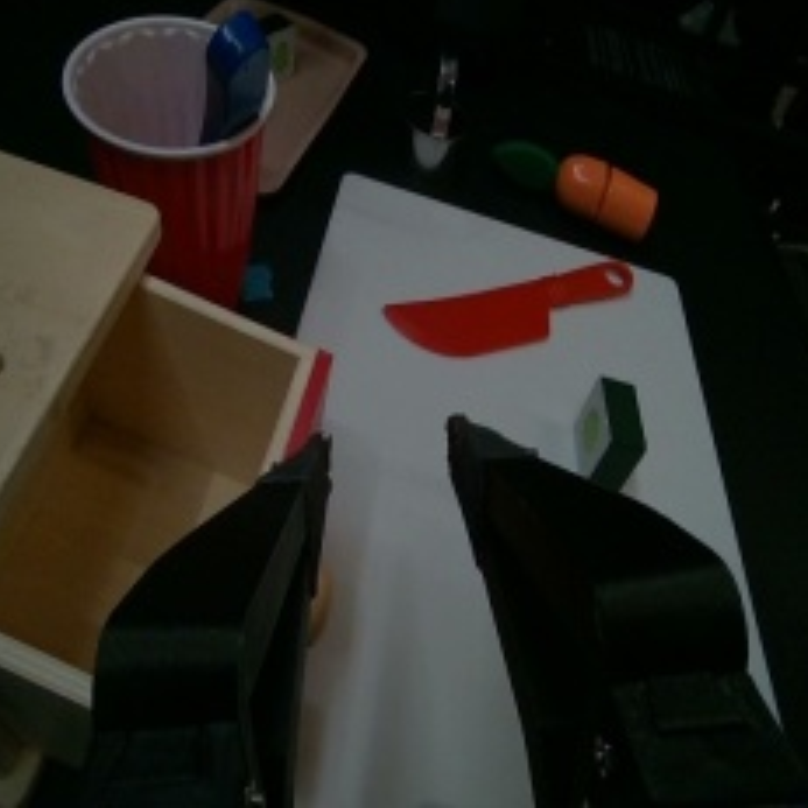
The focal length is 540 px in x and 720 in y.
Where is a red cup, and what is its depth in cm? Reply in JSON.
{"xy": [138, 89], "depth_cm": 29.1}
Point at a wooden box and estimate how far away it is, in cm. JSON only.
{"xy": [89, 410], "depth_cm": 26.6}
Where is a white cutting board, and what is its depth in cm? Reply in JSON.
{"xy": [407, 697], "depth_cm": 23.7}
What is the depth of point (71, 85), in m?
0.25
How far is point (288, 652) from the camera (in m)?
0.11
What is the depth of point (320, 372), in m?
0.20
